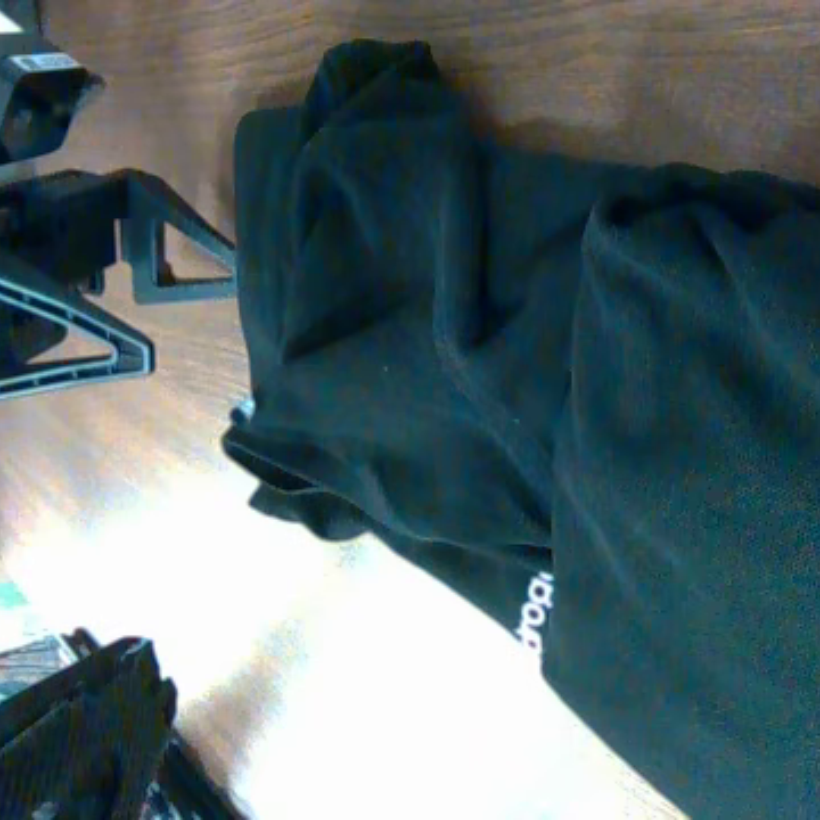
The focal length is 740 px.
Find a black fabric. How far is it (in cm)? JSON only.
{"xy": [796, 411], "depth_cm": 15.7}
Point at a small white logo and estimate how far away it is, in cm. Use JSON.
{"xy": [538, 593], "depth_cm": 24.5}
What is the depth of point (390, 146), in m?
0.234
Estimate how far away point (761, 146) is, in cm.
19.0
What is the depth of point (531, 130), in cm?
24.0
